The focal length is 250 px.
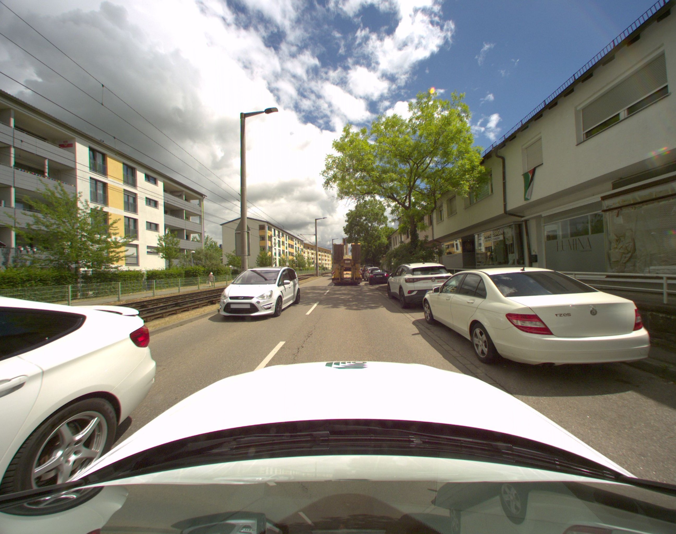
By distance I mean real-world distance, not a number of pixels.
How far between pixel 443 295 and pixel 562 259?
24.6ft

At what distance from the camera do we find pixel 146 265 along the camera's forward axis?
2808 centimetres

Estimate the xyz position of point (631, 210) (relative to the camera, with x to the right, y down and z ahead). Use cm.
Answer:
(827, -157, 726)

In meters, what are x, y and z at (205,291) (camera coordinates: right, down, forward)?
(-10.99, 2.05, 20.17)

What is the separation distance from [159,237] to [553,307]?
36.7 m

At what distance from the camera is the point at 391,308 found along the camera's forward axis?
9.02 m

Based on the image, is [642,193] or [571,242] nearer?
[642,193]

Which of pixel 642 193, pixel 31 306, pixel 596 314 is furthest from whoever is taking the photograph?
pixel 642 193

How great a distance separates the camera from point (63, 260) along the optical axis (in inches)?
660

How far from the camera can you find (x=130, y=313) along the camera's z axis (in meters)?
2.54

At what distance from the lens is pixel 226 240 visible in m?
65.1

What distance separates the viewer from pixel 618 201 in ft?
24.9

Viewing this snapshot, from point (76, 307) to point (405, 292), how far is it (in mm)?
7987

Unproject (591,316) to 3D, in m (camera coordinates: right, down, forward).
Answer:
(3.05, 0.62, 3.11)

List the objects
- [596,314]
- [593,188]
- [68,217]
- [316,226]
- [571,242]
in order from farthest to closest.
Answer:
1. [316,226]
2. [68,217]
3. [571,242]
4. [593,188]
5. [596,314]

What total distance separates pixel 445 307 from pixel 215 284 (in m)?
24.2

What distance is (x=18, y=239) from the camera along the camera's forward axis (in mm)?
17958

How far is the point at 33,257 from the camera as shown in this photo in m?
15.4

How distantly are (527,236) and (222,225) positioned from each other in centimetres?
6757

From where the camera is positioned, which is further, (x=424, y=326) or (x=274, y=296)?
(x=274, y=296)

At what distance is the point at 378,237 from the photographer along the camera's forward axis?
44.2m

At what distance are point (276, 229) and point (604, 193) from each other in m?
70.8

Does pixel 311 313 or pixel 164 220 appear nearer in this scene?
pixel 311 313
